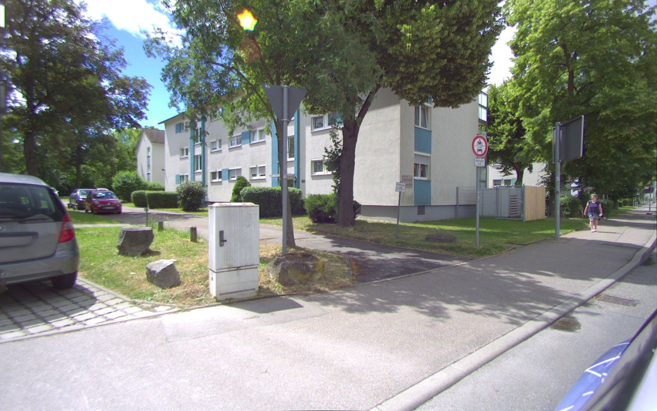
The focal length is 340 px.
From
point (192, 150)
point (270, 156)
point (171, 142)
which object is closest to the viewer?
point (270, 156)

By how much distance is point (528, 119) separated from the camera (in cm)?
2151

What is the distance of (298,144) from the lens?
859 inches

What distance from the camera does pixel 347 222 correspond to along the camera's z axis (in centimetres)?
1311

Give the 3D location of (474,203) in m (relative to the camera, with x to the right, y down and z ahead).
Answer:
(10.08, 0.10, 22.81)

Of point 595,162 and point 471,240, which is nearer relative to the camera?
point 471,240

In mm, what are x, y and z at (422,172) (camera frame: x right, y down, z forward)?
(5452, -1532, 18792)

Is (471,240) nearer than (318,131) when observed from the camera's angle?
Yes

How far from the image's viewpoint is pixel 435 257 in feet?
26.9

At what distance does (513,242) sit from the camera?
1039 cm

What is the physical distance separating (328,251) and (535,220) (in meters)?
14.6

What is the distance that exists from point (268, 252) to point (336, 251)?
194 centimetres

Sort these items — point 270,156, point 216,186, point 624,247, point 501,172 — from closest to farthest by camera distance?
1. point 624,247
2. point 270,156
3. point 216,186
4. point 501,172

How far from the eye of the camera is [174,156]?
1458 inches

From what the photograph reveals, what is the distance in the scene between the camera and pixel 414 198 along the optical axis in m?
17.3

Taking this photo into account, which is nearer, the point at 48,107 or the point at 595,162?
the point at 48,107

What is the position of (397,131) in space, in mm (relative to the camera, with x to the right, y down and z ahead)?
(3569, -3284, 16628)

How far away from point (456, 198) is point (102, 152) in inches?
2159

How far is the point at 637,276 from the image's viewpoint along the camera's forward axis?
6976 mm

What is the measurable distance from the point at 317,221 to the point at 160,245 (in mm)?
8458

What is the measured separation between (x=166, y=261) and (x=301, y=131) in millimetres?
16446

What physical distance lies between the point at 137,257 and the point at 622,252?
1219cm

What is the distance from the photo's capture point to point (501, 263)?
7.55 m
